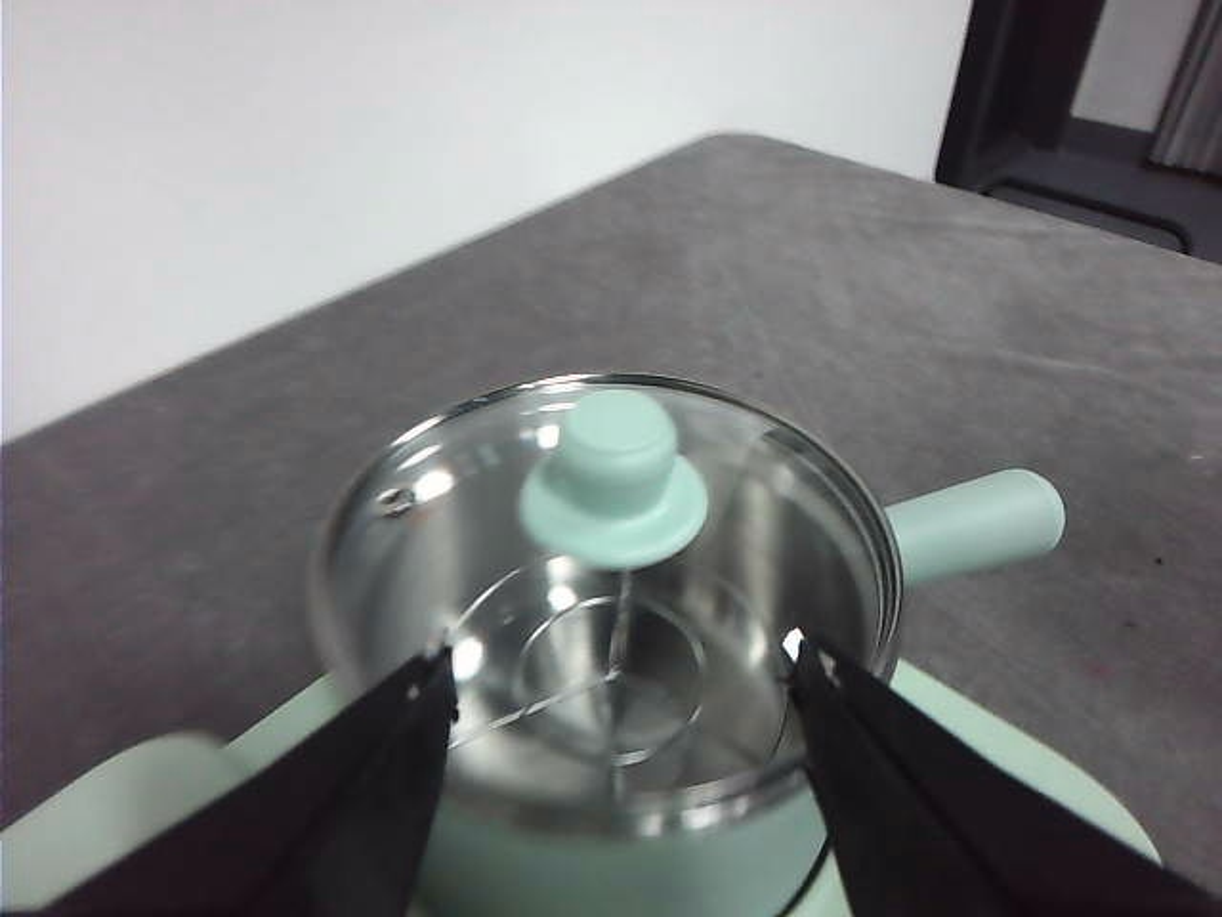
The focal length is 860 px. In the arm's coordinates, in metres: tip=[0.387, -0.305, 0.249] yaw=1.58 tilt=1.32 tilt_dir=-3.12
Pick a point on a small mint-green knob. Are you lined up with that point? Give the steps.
Small mint-green knob: at (613, 501)
Going straight down, the gripper lands: below the image
Gap right in the image ≈ -0.005 m
Gap up in the image ≈ 0.085 m
Image right, in the arm's axes = (cos(yaw), sin(yaw)) = (cos(1.58), sin(1.58)) = (-0.009, 1.000)
Image up, in the arm's axes = (-sin(yaw), cos(yaw)) = (-1.000, -0.009)
Move = gap right × image right + gap up × image up = -0.005 × (-0.009, 1.000) + 0.085 × (-1.000, -0.009) = (-0.085, -0.006) m
Goal = tip + move = (0.387, -0.305) + (-0.085, -0.006) = (0.302, -0.311) m
Length of the move = √((-0.085)² + (-0.006)²) = 0.085 m
Lined up (within 0.02 m)? 0.085 ≥ 0.02, so no
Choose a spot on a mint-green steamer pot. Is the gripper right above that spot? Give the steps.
Mint-green steamer pot: at (617, 545)
Going straight down, the gripper lands: below the image
Gap right in the image ≈ -0.004 m
Gap up in the image ≈ 0.080 m
Image right, in the arm's axes = (cos(yaw), sin(yaw)) = (cos(1.58), sin(1.58)) = (-0.009, 1.000)
Image up, in the arm's axes = (-sin(yaw), cos(yaw)) = (-1.000, -0.009)
Move = gap right × image right + gap up × image up = -0.004 × (-0.009, 1.000) + 0.080 × (-1.000, -0.009) = (-0.080, -0.005) m
Goal = tip + move = (0.387, -0.305) + (-0.080, -0.005) = (0.307, -0.310) m
Length of the move = √((-0.080)² + (-0.005)²) = 0.080 m
Lined up (within 0.02 m)? 0.080 ≥ 0.02, so no
